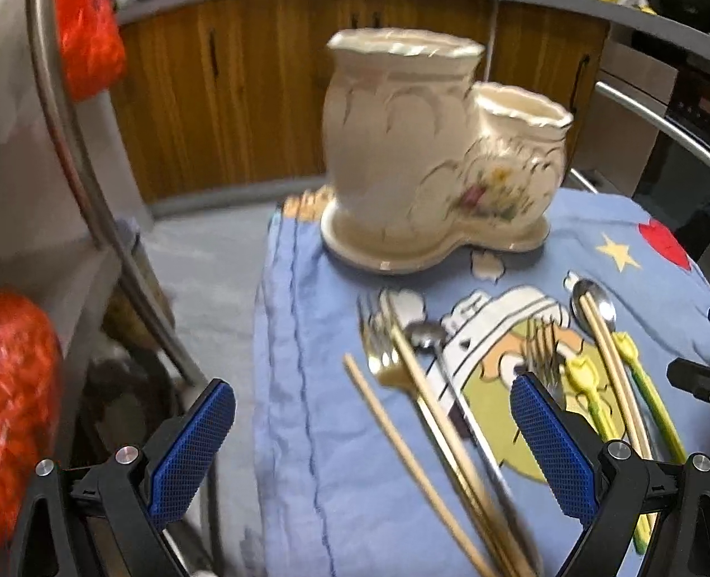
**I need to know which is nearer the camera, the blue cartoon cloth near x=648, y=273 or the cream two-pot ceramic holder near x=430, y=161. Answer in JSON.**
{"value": "cream two-pot ceramic holder"}

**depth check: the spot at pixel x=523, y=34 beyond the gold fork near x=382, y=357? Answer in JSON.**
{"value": true}

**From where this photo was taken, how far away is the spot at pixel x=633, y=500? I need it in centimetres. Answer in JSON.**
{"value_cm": 4.3}

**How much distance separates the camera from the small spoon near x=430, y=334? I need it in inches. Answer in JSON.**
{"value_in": 8.1}

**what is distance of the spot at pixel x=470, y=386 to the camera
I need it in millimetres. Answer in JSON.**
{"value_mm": 183}

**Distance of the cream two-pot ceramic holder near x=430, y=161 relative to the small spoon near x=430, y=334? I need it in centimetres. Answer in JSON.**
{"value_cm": 10.2}

